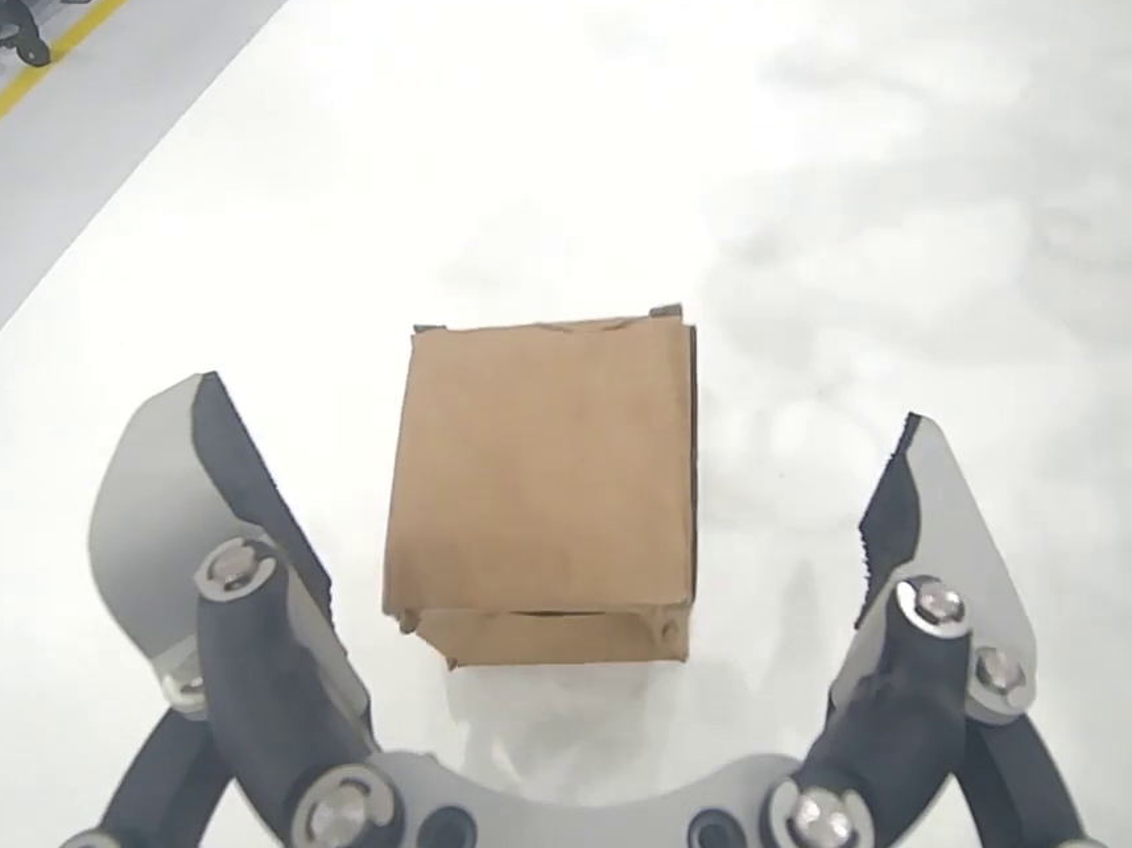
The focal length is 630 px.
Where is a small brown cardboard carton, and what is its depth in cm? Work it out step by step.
Pixel: (544, 504)
Opposite edges: (392, 485), (695, 485)
Apparent size = 695 - 392 = 303 px
Physical size: about 7.2 cm
Distance from the camera = focal length * physical size / apparent size = 630 * 7.2 / 303 = 15.0 cm
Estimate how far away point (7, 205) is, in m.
1.286
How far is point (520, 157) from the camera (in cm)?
33.3
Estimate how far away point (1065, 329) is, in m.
0.270
